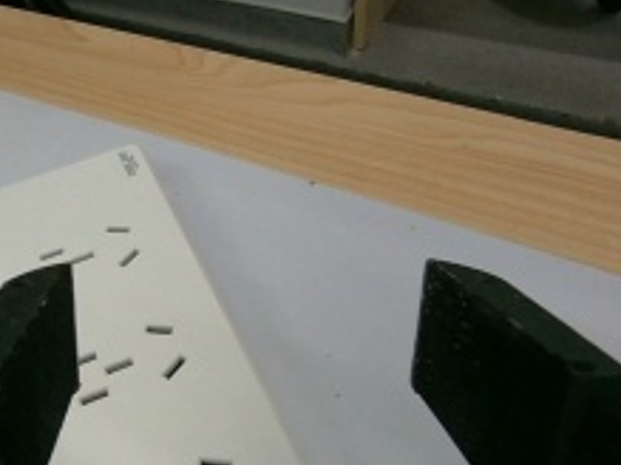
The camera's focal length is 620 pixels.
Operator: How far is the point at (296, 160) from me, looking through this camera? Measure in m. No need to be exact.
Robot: 0.29 m
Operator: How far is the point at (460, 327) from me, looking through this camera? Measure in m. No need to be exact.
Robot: 0.10 m
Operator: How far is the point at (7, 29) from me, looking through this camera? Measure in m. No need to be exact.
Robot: 0.38 m
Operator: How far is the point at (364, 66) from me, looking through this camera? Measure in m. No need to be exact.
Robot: 1.42 m
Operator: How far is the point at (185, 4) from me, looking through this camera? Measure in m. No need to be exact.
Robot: 1.52 m
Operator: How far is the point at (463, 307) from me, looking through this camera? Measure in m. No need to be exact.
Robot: 0.10 m
